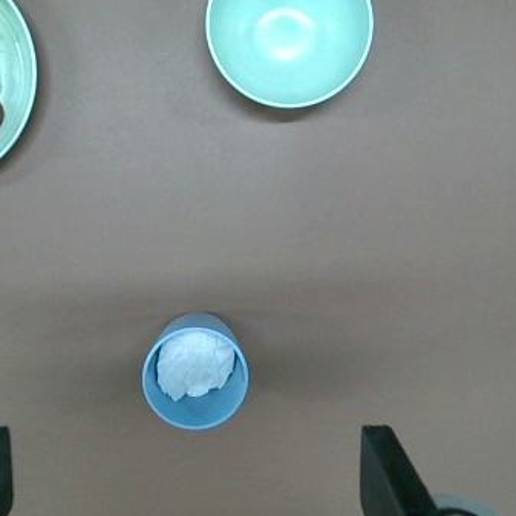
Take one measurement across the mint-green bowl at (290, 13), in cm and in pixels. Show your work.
True size ≈ 13.6 cm
Opposite edges: (205, 23), (372, 23)
Size in pixels = 372 - 205 = 167 px
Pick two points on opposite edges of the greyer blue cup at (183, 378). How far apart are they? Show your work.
True size ≈ 8.8 cm
Opposite edges: (146, 397), (240, 350)
Size in pixels = √((240 - 146)² + (397 - 350)²) = 105 px
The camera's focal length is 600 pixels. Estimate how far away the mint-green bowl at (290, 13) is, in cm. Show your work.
Depth = focal length · true size / size in pixels = 600 · 13.6 / 167 = 48.9 cm
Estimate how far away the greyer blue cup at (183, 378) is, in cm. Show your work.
Depth = focal length · true size / size in pixels = 600 · 8.8 / 105 = 50.3 cm
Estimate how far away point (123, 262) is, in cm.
53.5
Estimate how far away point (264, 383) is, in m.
0.55
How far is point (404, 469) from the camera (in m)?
0.13
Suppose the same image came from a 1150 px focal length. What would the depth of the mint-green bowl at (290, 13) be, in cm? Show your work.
Depth = focal length · true size / size in pixels = 1150 · 13.6 / 167 = 93.7 cm
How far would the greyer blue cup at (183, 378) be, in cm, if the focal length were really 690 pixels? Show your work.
Depth = focal length · true size / size in pixels = 690 · 8.8 / 105 = 57.8 cm
